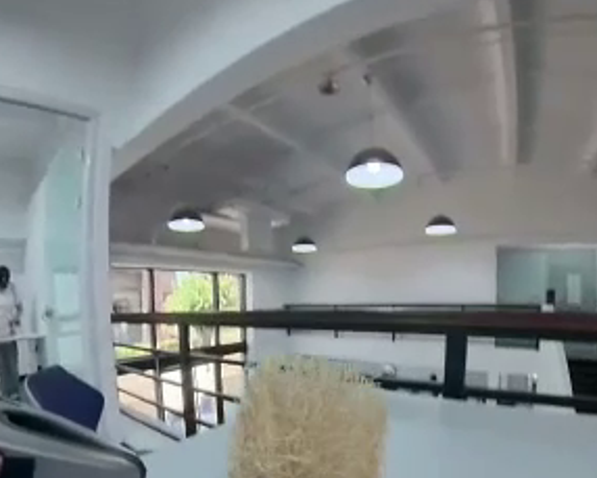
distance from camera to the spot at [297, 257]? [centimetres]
791.6 cm
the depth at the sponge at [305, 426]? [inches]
3.8 in
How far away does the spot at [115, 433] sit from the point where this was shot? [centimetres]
174.6 cm
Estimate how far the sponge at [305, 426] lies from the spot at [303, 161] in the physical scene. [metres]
5.942 m
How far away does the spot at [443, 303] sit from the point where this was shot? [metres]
6.094 m
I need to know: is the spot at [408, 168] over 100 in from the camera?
yes
